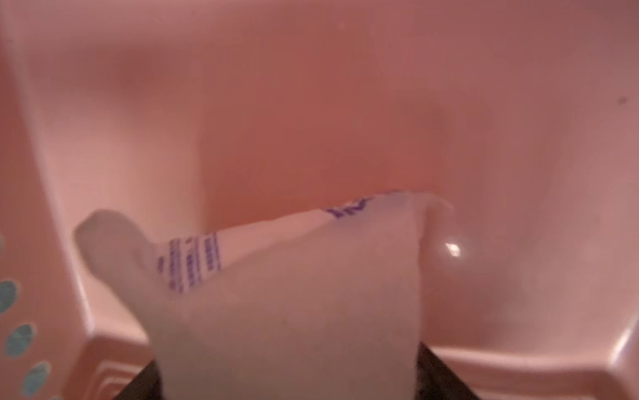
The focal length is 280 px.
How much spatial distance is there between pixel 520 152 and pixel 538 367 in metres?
0.075

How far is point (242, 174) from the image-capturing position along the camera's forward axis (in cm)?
8.1

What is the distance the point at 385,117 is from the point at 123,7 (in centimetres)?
7.3

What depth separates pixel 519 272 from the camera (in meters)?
0.094

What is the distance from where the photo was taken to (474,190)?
0.277 feet

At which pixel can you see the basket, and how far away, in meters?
(499, 128), 0.079 meters

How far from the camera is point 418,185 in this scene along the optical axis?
0.084 meters

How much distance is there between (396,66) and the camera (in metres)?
0.073

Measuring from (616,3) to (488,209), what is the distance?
50 mm

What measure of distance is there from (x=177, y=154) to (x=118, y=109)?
20 millimetres

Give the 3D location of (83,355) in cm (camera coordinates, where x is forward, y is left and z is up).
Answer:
(9.8, 9.2, -5.6)

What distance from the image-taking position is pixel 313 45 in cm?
7.1

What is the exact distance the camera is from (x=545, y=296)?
97 mm

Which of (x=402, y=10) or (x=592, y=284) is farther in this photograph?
(x=592, y=284)

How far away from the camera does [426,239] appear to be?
0.089 meters

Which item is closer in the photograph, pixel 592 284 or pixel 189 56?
pixel 189 56

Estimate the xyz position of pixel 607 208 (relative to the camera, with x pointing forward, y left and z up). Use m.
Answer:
(0.087, -0.080, -0.002)

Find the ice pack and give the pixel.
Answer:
(284, 301)
